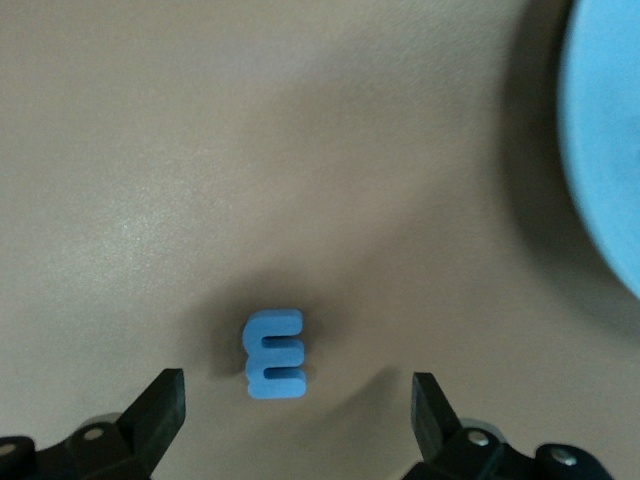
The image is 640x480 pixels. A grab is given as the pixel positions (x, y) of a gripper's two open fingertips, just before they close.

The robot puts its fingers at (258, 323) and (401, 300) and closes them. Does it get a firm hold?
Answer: No

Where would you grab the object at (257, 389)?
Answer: [[220, 352], [330, 349]]

